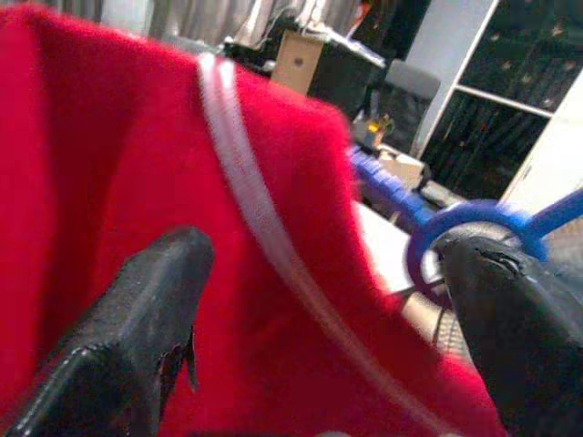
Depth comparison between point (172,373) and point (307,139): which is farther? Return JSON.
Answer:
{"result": "point (307,139)"}
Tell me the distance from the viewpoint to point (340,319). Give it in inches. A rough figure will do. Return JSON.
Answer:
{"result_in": 5}
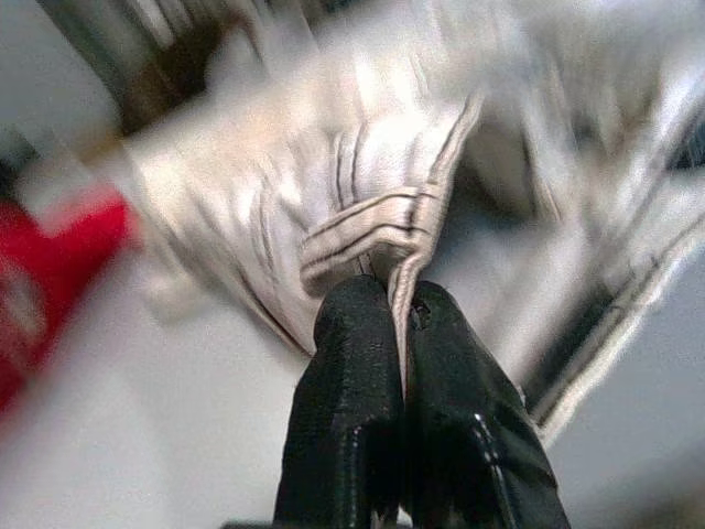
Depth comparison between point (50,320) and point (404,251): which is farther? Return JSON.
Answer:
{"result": "point (50,320)"}
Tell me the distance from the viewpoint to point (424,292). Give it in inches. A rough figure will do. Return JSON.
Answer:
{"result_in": 3}
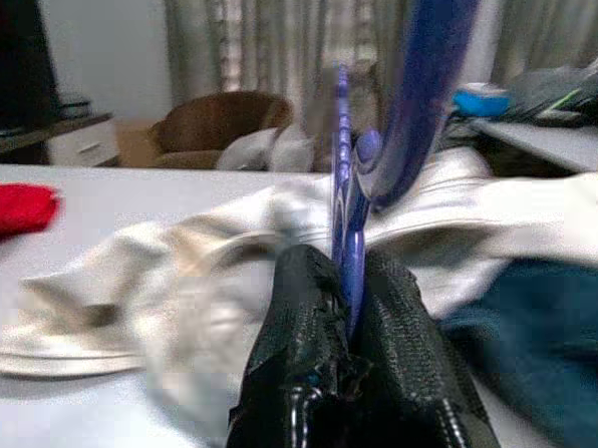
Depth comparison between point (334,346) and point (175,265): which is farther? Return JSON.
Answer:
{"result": "point (175,265)"}
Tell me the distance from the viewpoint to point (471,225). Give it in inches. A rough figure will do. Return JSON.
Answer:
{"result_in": 11}
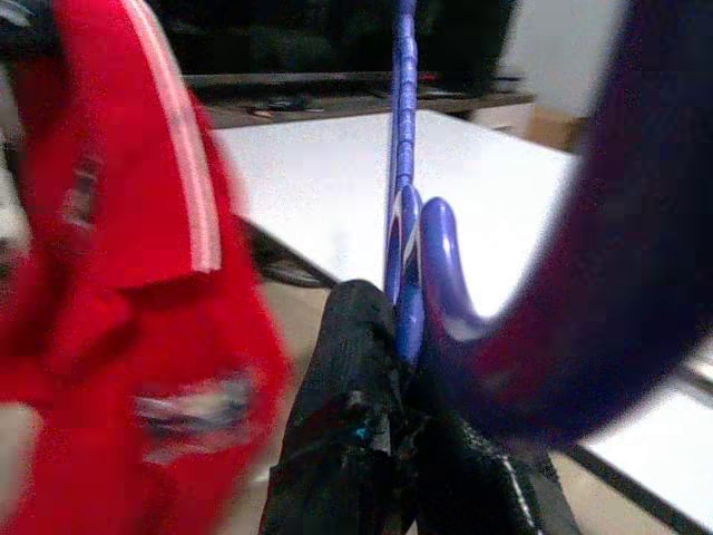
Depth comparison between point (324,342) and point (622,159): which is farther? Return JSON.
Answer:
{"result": "point (324,342)"}
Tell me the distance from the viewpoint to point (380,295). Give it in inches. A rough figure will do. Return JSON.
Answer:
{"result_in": 3}
